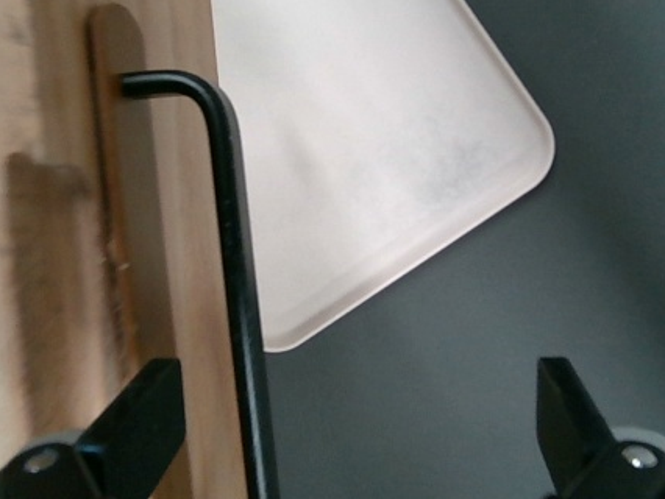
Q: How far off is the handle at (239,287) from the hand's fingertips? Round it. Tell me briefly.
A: About 4 cm.
